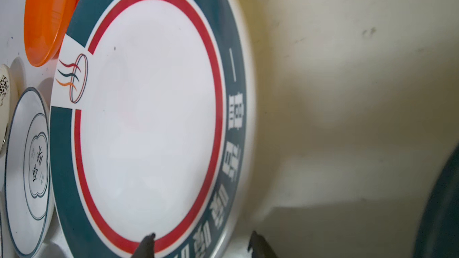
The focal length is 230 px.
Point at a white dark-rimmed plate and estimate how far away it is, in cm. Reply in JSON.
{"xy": [26, 185], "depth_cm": 31.0}
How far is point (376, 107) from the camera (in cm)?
7.7
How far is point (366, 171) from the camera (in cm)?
7.8
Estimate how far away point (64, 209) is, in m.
0.18
